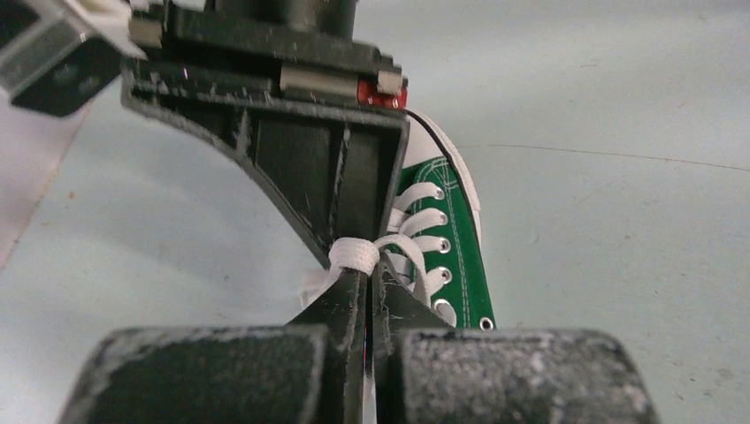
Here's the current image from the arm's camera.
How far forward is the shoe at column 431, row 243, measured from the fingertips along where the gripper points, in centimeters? 3.1 cm
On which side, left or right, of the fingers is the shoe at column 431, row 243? Right
